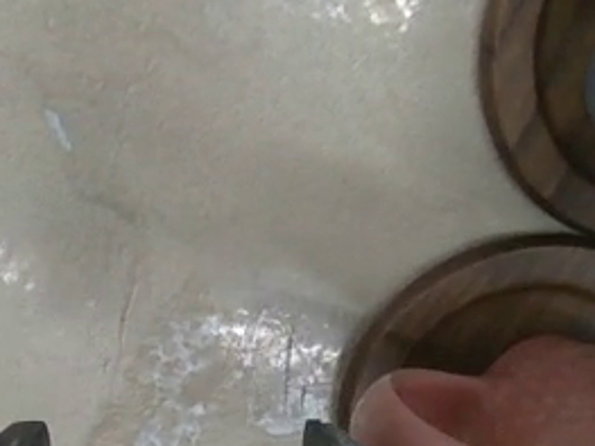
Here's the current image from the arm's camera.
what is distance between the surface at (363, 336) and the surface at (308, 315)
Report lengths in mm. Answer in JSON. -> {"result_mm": 14}
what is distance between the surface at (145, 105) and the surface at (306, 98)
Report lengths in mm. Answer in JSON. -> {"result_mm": 35}
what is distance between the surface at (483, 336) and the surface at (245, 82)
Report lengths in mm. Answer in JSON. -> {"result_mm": 80}
